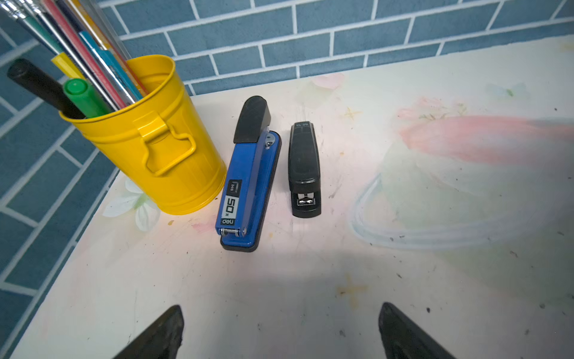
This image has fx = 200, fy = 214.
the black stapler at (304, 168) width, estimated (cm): 2.9
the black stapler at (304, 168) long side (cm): 10.6
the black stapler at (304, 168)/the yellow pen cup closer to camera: yellow pen cup
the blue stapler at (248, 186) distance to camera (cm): 17.6
